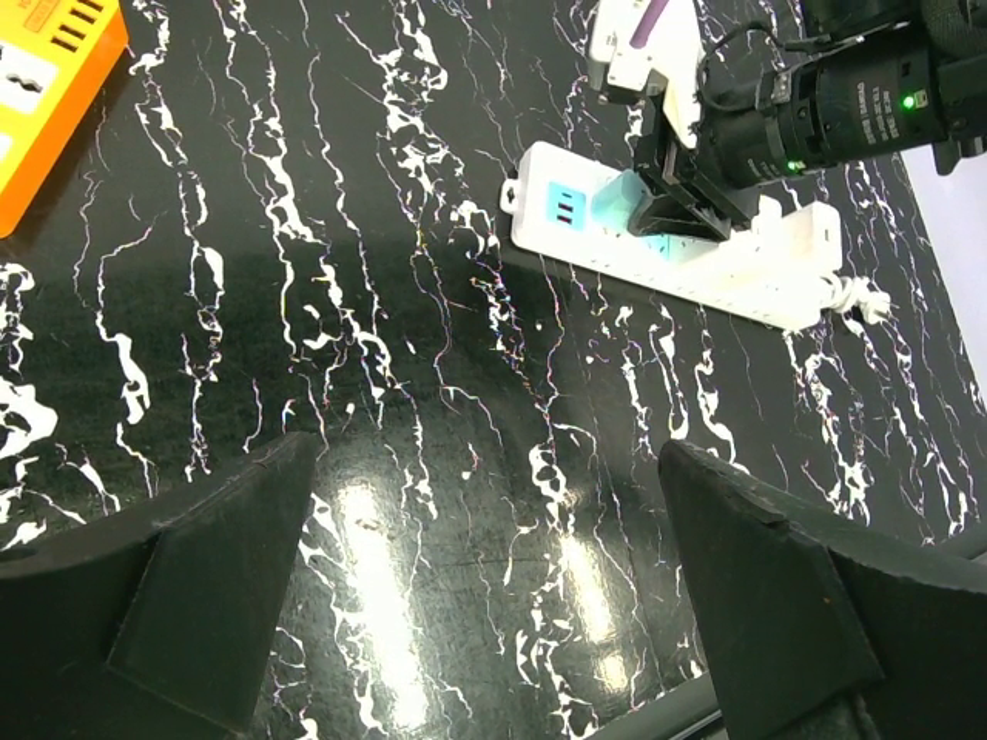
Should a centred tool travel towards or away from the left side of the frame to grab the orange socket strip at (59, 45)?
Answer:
towards
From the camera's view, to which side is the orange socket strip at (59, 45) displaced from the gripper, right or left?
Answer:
left
